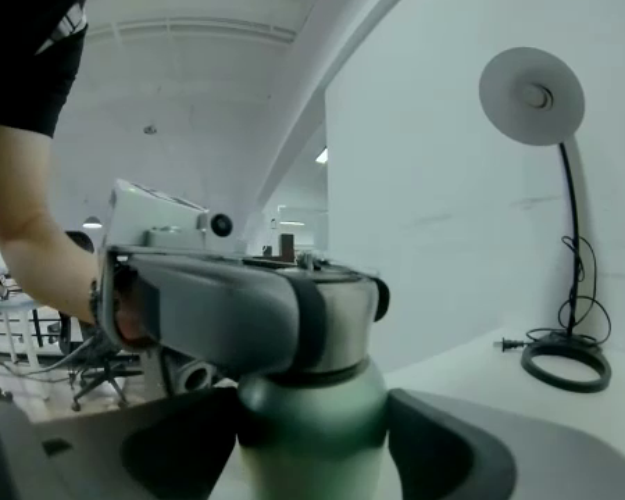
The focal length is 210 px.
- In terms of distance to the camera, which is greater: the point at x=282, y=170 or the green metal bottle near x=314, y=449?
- That's the point at x=282, y=170.
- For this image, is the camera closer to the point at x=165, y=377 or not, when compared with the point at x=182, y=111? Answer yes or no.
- Yes.
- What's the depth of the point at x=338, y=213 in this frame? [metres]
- Approximately 1.159 metres.
